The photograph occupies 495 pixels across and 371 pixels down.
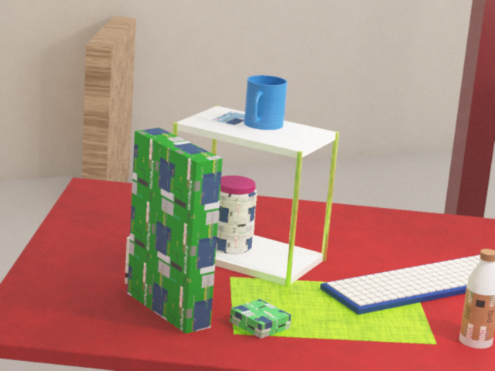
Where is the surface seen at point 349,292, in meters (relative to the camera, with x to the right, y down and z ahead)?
(0.199, 0.210, 2.473)

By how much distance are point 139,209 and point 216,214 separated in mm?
182

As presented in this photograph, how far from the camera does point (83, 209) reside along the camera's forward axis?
2847mm

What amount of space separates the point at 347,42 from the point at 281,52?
0.31m

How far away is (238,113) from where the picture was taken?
104.18 inches

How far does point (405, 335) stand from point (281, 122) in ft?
1.68

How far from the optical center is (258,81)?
8.494 ft

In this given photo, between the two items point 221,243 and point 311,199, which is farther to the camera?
point 311,199

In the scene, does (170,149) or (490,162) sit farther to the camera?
(490,162)

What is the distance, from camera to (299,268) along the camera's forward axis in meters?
2.57

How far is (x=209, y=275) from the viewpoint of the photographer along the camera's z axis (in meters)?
2.28

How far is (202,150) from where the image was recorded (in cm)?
224.4

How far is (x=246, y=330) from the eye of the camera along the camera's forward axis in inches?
91.04

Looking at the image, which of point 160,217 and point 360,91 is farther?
point 360,91

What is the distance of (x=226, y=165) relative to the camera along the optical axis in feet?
17.38

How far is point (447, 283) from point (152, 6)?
8.715ft

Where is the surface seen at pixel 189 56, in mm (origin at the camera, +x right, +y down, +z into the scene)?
(-234, -516, 5064)
